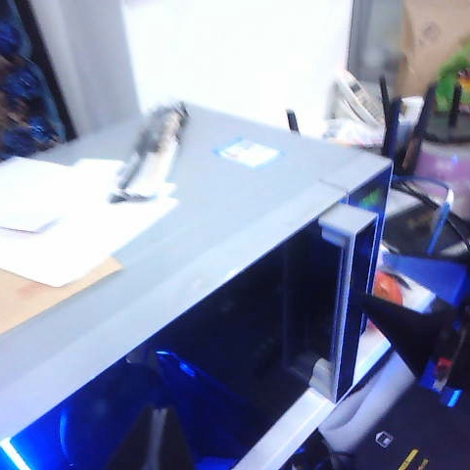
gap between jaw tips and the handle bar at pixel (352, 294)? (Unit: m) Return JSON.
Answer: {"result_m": 0.333}
